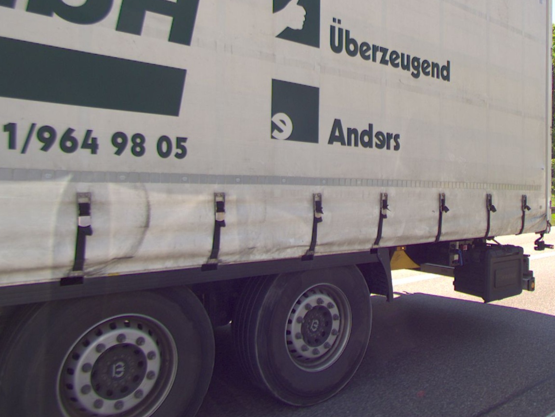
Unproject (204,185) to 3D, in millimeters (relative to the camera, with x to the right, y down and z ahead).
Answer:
(-427, -138, 2943)

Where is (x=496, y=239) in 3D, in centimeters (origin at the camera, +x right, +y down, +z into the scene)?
(250, 34, 520)

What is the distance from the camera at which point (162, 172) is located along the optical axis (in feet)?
8.33

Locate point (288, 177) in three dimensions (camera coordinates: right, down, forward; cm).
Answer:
(8, -19, 296)

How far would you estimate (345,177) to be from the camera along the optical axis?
351 centimetres

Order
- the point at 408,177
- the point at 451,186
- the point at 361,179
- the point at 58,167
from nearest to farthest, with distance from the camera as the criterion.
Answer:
the point at 58,167, the point at 361,179, the point at 408,177, the point at 451,186

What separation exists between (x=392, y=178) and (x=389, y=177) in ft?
0.37

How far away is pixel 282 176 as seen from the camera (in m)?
2.93

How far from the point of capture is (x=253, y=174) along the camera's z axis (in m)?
2.83

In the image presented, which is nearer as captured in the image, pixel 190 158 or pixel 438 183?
pixel 190 158

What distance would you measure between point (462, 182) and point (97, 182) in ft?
9.55

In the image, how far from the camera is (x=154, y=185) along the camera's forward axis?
2.78 meters

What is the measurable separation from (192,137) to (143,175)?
0.59 m

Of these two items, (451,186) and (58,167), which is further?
(451,186)

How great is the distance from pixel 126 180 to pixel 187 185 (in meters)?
0.44

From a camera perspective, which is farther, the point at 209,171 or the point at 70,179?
the point at 209,171

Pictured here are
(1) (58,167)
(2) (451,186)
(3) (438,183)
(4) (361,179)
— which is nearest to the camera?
(1) (58,167)

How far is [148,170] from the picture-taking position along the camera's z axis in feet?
8.25

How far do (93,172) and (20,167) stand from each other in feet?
0.96

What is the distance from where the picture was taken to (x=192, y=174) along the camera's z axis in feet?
8.64

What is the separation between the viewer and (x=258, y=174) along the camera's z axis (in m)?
2.84

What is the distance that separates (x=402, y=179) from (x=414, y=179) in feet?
0.58

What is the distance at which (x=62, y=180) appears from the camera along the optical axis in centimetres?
238
